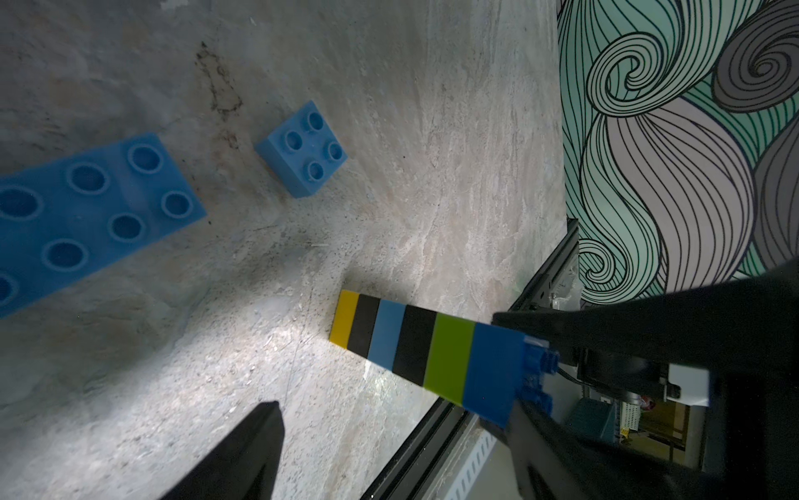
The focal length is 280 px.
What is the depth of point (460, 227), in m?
0.275
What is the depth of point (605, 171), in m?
0.523
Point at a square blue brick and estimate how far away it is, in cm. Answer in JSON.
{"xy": [303, 150], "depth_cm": 13.8}
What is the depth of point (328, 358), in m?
0.176
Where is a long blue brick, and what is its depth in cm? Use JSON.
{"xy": [86, 208], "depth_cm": 9.0}
